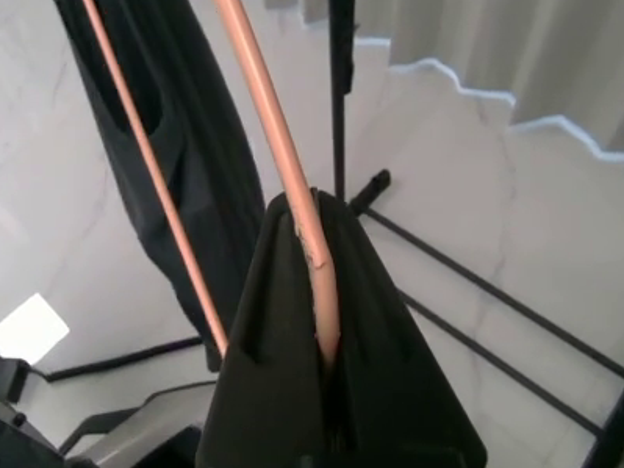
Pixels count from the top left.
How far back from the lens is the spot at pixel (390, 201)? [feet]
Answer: 4.4 feet
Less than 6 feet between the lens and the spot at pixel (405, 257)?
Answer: yes
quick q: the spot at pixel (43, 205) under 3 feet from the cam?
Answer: no
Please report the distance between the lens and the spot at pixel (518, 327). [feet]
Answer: 3.8 feet
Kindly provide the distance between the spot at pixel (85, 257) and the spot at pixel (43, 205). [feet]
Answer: 0.8 feet
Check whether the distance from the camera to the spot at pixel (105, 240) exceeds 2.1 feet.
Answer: yes
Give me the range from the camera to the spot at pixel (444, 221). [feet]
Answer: 4.3 feet
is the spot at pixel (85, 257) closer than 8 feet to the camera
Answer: yes
